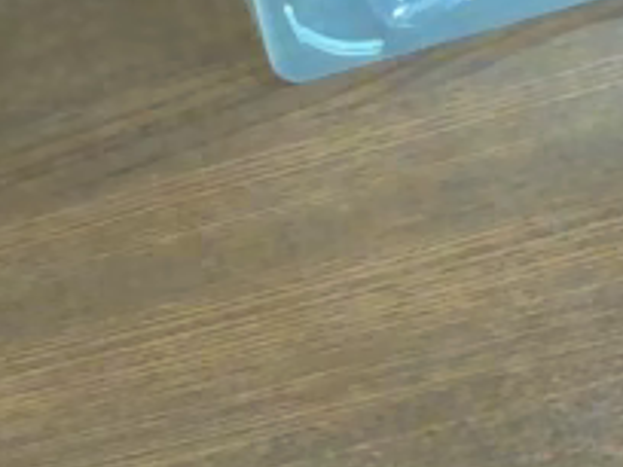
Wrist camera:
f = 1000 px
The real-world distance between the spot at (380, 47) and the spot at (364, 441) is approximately 130 mm.
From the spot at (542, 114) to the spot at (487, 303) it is 68 mm.
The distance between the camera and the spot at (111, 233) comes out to 327 mm.
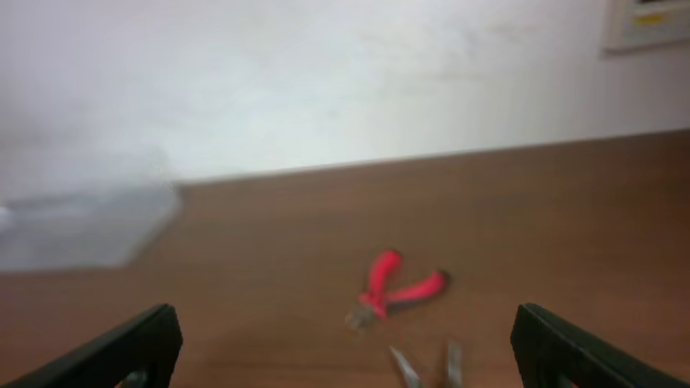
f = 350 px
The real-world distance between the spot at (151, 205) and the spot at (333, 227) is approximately 358 mm.
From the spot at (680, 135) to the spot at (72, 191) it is 1110 mm.
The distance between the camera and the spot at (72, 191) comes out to 718 mm.
